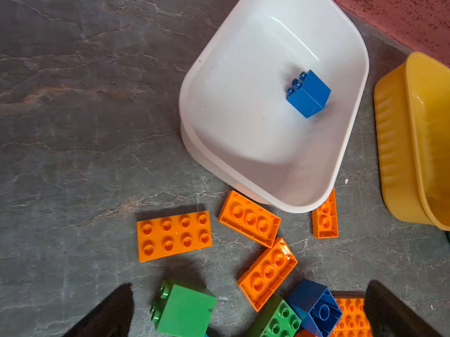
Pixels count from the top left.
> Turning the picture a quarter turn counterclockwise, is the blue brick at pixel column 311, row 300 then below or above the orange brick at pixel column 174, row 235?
above
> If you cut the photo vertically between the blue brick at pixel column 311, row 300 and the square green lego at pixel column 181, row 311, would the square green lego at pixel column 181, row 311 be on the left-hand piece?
yes
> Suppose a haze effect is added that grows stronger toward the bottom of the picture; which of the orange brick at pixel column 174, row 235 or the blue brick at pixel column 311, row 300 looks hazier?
the blue brick
